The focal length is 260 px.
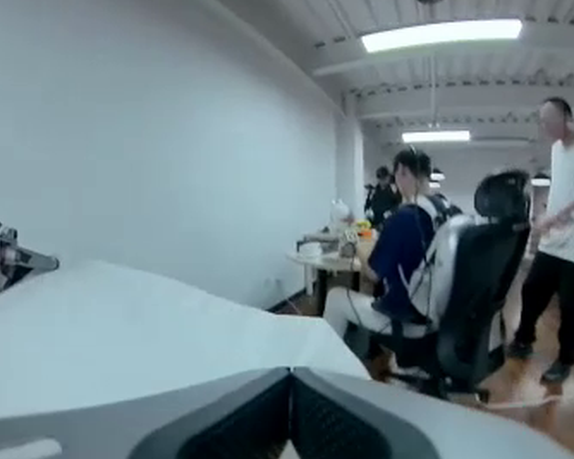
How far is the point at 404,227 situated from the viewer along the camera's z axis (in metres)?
1.003

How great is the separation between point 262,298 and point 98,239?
1.564m

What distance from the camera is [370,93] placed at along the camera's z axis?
3985mm

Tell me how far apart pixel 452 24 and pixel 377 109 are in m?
2.739

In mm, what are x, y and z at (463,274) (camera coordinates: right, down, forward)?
(647, 159, 831)

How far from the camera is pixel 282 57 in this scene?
2.302 m

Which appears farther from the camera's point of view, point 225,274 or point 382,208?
point 382,208

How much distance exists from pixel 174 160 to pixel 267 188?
1.020 metres

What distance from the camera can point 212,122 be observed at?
70.19 inches

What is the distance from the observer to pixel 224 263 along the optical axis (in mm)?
1958

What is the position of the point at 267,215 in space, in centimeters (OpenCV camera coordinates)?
(-18.7, -13.0, 243.0)

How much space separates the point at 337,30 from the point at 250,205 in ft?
6.946

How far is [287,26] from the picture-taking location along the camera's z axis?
7.519ft

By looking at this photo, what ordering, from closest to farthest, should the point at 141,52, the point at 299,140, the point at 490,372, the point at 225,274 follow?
the point at 490,372 → the point at 141,52 → the point at 225,274 → the point at 299,140

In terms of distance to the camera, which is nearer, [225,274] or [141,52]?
[141,52]

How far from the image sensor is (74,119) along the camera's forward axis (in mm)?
995

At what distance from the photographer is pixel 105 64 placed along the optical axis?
107.7 centimetres
